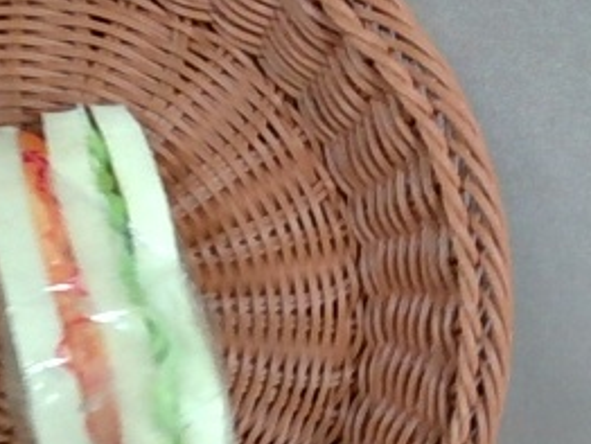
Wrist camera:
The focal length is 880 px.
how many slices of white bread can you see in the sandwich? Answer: there are three slices of white bread.
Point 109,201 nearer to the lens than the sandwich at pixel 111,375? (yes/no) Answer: No
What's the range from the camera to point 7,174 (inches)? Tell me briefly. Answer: Close to 9.4 in.
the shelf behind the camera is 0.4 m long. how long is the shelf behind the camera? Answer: the shelf is 0.4 m long.
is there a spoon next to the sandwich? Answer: no, there's no spoon in view.
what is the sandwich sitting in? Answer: the sandwich is in a brown wicker basket.
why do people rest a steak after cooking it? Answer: resting lets the juices settle so less runs out when you cut it.
